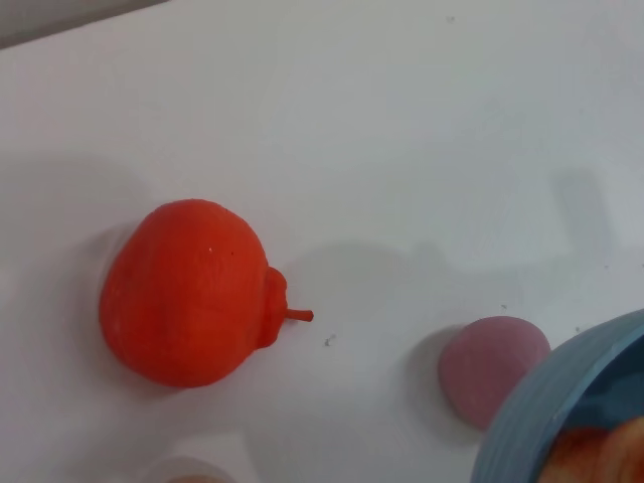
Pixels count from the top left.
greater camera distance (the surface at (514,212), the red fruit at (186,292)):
The surface at (514,212).
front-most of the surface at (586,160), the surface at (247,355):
The surface at (247,355).
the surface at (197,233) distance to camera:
10.1 inches.
